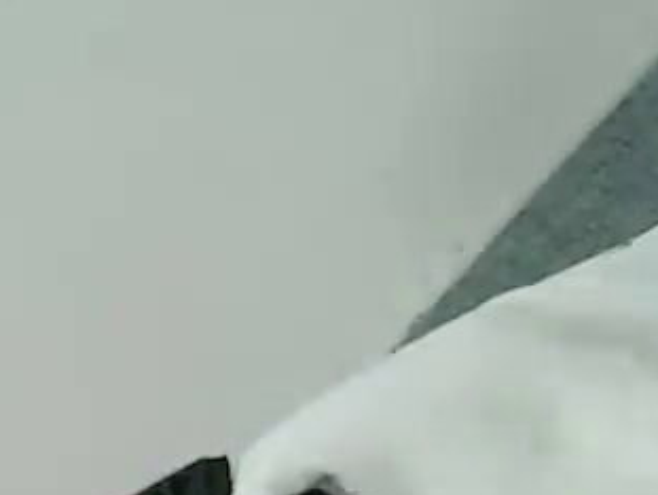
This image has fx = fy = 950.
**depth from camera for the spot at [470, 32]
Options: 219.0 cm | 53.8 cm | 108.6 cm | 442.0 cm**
53.8 cm

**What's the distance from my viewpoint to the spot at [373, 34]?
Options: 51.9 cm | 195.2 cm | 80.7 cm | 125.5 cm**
51.9 cm

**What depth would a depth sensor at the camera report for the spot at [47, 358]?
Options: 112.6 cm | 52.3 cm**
52.3 cm

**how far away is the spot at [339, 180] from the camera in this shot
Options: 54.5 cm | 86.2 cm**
54.5 cm

